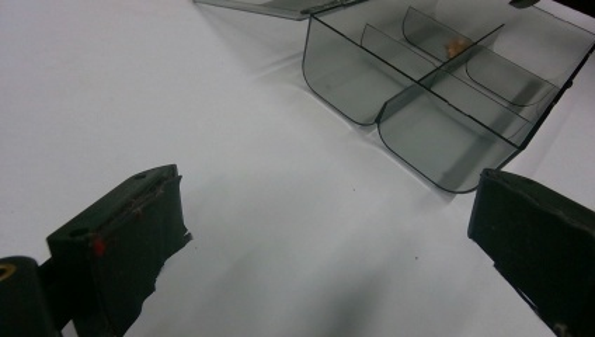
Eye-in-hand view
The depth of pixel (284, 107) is 18.1 cm.
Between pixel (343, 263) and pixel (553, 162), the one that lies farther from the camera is pixel (553, 162).
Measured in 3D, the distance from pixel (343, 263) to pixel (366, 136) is 7.9 cm.
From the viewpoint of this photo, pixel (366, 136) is 17.6 cm away.
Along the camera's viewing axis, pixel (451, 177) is 15.3 cm out.
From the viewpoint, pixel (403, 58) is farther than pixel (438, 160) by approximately 8.3 cm.
